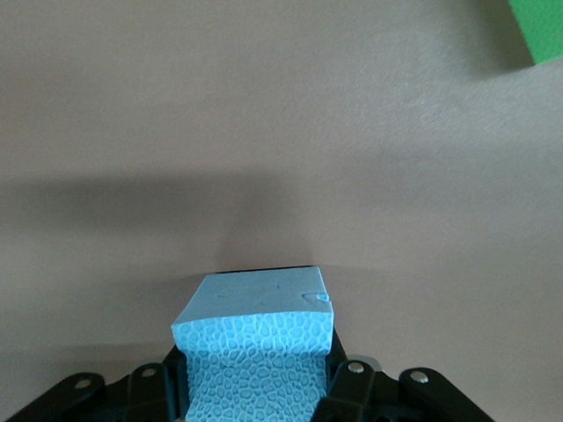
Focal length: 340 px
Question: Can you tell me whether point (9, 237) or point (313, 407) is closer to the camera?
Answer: Point (313, 407)

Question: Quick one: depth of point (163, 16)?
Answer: 6.4 inches

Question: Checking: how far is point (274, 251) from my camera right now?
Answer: 7.2 inches

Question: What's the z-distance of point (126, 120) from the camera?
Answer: 6.8 inches

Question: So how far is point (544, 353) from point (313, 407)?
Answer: 5.9 inches

